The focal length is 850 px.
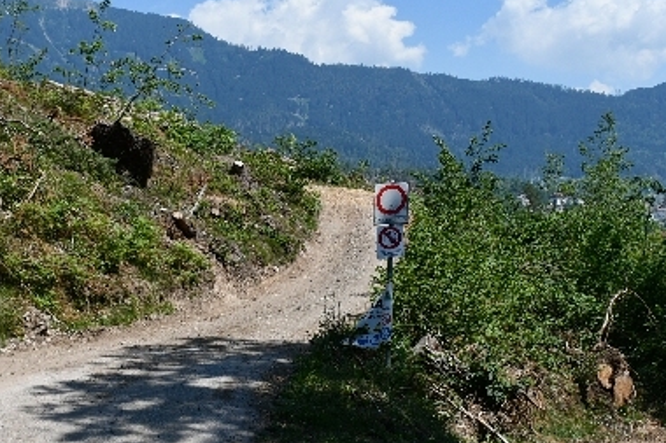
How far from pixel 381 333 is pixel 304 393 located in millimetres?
1699

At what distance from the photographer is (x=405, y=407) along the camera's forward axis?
34.7 ft

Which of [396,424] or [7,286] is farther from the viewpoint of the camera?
[7,286]

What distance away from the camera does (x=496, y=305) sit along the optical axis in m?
13.9

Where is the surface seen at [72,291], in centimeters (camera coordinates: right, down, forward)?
(-438, 118, 1412)

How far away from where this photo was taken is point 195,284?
16671 mm

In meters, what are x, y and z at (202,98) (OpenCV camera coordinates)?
(-3.67, -3.43, 23.68)

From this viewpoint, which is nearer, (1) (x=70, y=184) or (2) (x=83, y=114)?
(1) (x=70, y=184)

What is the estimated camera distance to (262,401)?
32.4 ft

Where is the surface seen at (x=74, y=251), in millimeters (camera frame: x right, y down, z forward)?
(-4565, 527, 14823)

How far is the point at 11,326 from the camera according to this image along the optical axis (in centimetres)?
1254

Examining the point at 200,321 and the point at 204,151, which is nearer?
the point at 200,321

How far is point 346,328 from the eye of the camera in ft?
41.3

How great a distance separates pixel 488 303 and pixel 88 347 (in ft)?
20.2

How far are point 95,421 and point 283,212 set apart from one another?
14.9m

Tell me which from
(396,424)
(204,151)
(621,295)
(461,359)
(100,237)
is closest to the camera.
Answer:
(396,424)

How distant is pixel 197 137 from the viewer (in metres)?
24.9

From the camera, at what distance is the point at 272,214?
22.5m

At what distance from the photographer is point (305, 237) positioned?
914 inches

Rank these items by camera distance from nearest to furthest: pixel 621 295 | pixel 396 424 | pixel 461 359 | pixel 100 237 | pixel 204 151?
1. pixel 396 424
2. pixel 461 359
3. pixel 100 237
4. pixel 621 295
5. pixel 204 151

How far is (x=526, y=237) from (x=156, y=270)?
9.12m

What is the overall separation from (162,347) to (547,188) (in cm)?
1825

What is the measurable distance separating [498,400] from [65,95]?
47.8 ft
